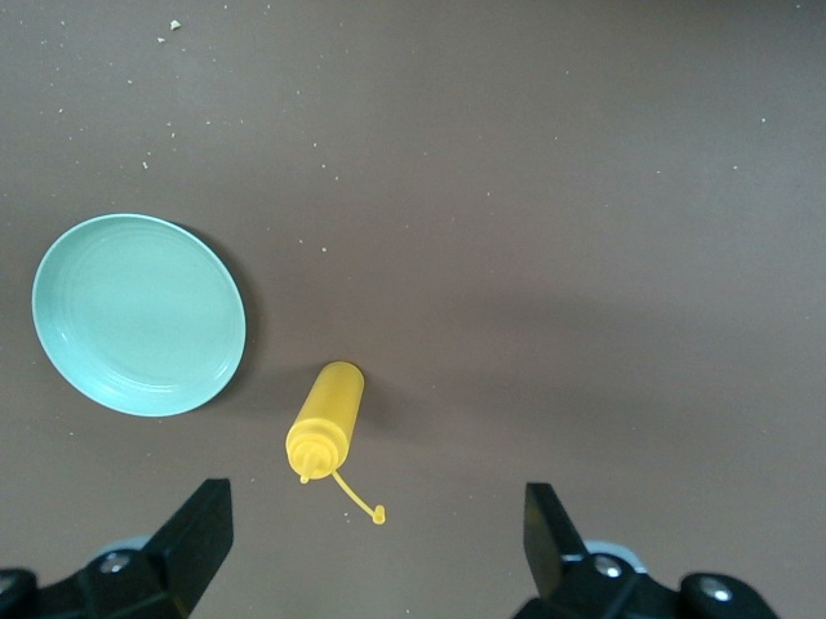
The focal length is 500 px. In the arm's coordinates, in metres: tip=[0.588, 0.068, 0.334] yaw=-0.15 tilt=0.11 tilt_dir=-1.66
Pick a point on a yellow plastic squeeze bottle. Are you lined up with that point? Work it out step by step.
Yellow plastic squeeze bottle: pixel (319, 437)
Spot straight below the gripper: (399, 296)
Gap right in the image ≈ -0.058 m
Gap up in the image ≈ -0.077 m
Image right, in the arm's axes = (cos(yaw), sin(yaw)) = (cos(-0.15), sin(-0.15)) = (0.989, -0.149)
Image up, in the arm's axes = (-sin(yaw), cos(yaw)) = (0.149, 0.989)
Move = gap right × image right + gap up × image up = -0.058 × (0.989, -0.149) + (-0.077) × (0.149, 0.989) = (-0.069, -0.068) m
Goal = tip + move = (0.588, 0.068) + (-0.069, -0.068) = (0.519, 0.000) m
Distance to move = √((-0.069)² + (-0.068)²) = 0.097 m
Lined up (within 0.02 m)? 0.097 ≥ 0.02, so no
